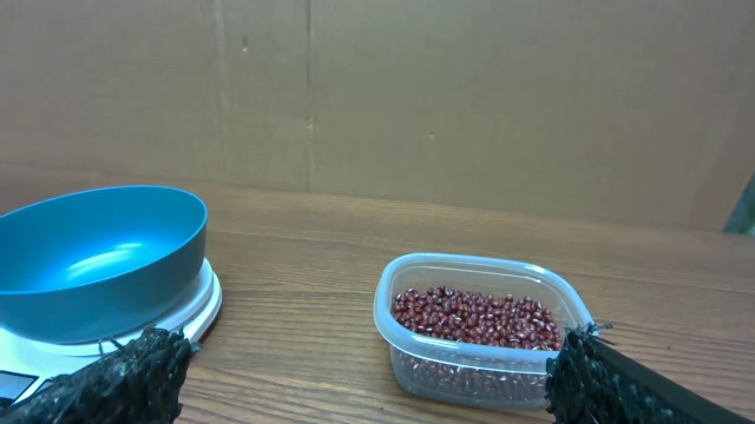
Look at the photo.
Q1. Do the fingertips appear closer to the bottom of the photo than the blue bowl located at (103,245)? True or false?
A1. true

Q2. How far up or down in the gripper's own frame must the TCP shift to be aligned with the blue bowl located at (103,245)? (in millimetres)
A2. down: 115

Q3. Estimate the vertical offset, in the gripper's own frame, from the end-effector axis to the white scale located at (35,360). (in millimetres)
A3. down: 147

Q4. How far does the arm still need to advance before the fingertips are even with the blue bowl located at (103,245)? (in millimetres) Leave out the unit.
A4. 249

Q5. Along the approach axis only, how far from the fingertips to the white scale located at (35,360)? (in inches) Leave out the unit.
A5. 5.3

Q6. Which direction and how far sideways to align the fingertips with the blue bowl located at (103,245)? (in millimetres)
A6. left: 267

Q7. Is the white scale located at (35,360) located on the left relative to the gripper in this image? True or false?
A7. true

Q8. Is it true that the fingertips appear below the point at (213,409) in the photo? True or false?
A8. false

